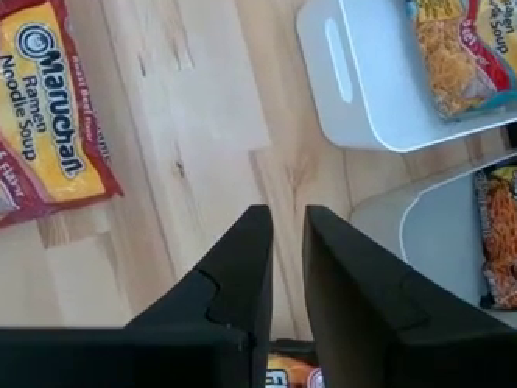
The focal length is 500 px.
### If a plan requires the blue-yellow packet at [492, 13] to be right of the gripper in the camera view, is that requirement met?
Yes.

### If this photo were printed as a transparency, would the grey bin at [436, 225] appear on the right or left when viewed face-down?
Left.

